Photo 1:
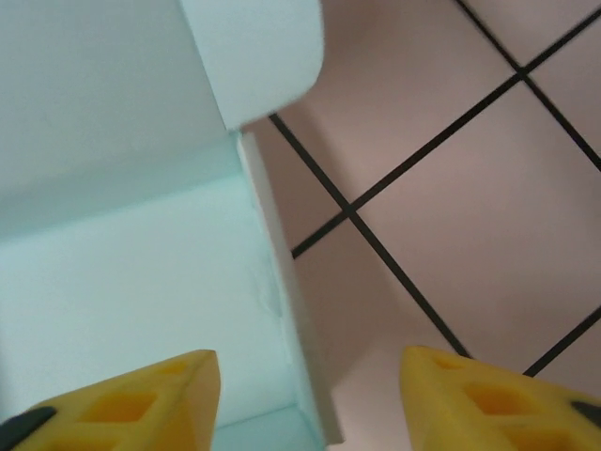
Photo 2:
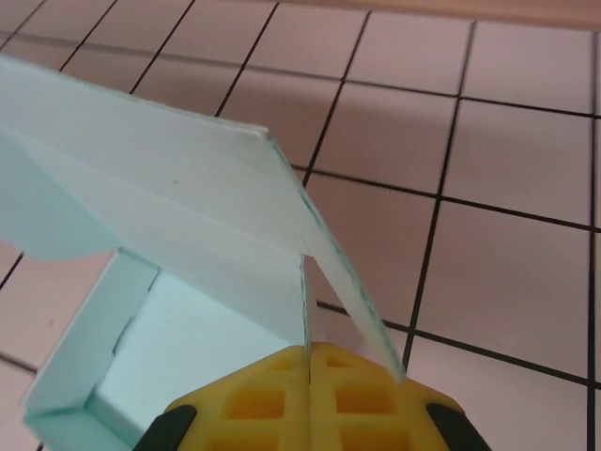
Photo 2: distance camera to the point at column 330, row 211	27.6 centimetres.
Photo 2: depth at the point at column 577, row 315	22.3 centimetres.
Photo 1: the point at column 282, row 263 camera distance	11.6 centimetres.
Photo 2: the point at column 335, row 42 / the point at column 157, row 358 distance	31.4 centimetres.
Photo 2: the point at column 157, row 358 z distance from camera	23.2 centimetres.
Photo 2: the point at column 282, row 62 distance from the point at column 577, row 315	31.0 centimetres.
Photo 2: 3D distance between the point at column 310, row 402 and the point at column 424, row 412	1.9 centimetres.
